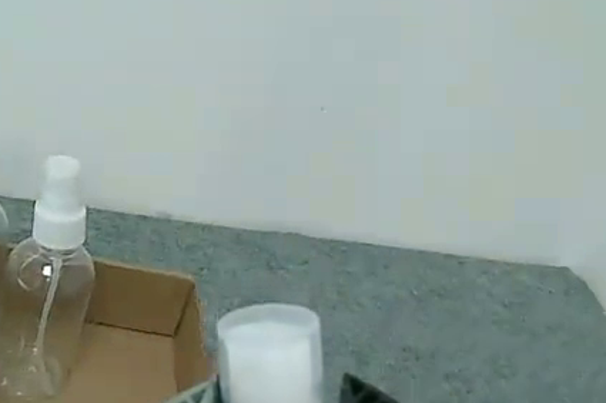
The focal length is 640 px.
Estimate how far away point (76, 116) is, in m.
0.492
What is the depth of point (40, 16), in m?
0.433
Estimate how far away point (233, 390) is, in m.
0.121
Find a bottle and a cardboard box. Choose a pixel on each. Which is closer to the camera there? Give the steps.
Bottle: at (50, 267), depth ≈ 32.9 cm
Cardboard box: at (143, 356), depth ≈ 41.8 cm
Compare the depths: 32.9 < 41.8
Answer: bottle
